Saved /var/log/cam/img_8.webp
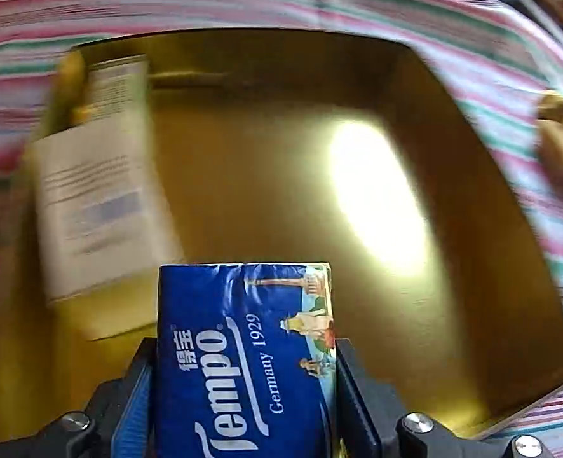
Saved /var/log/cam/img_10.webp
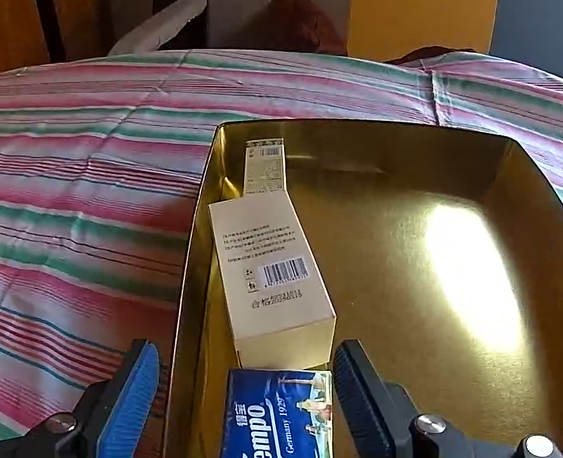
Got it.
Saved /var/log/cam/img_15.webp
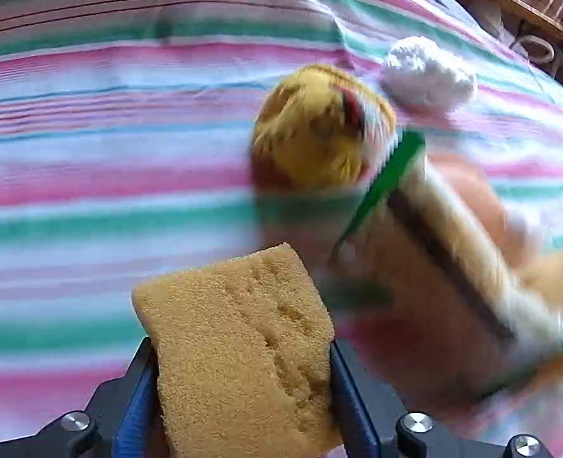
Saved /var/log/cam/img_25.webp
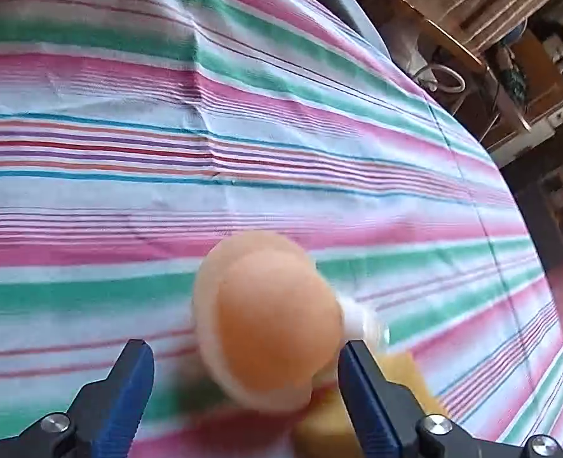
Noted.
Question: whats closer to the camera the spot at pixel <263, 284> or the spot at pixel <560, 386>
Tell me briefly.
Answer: The spot at pixel <263, 284>.

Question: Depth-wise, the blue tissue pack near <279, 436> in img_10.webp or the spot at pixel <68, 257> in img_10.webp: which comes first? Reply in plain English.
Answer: The blue tissue pack near <279, 436> in img_10.webp, by the look of it.

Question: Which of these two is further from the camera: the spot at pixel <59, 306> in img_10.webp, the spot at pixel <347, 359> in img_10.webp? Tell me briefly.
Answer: Farther: the spot at pixel <59, 306> in img_10.webp

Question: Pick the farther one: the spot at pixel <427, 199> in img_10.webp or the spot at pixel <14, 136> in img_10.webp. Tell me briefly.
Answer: The spot at pixel <14, 136> in img_10.webp, I'd say.

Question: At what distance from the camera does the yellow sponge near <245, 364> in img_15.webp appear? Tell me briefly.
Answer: About 10.0 cm from the camera.

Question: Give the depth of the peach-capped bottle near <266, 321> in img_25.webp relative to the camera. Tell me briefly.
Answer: 13.7 cm or so.

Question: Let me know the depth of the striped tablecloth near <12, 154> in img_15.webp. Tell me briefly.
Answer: Roughly 14.6 cm from the viewpoint.

